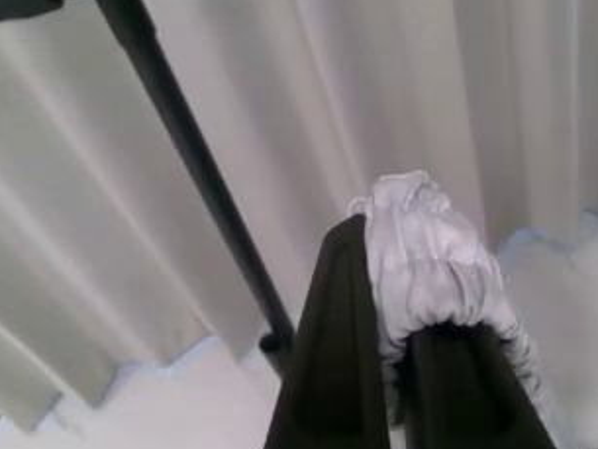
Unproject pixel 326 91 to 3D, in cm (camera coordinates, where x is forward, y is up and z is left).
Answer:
(107.0, 22.1, -4.2)

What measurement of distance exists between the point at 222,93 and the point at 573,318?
867 millimetres

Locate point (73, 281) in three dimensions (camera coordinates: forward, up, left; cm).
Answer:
(130.0, -11.6, 46.1)

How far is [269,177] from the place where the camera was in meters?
1.215

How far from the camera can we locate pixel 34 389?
1499 mm

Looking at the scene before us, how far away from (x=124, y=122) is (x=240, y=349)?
64.3 centimetres

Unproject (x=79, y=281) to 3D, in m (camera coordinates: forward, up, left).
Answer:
(1.296, -0.116, 0.448)

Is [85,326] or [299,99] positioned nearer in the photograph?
[299,99]

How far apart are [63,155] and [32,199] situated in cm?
9.9

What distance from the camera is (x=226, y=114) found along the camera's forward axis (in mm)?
1096

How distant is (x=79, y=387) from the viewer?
4.823ft

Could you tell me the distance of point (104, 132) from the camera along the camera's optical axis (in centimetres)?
108.4

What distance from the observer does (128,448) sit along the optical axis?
1422 mm

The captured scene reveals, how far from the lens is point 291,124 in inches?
45.10

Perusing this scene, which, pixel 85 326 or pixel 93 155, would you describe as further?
pixel 85 326

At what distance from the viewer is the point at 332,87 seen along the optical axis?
3.492 ft

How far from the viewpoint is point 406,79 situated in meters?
1.106

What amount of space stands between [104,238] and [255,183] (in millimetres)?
320

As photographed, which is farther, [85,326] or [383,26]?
[85,326]

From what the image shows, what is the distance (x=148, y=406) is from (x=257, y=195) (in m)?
0.608

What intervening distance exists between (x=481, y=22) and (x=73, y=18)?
2.055 ft
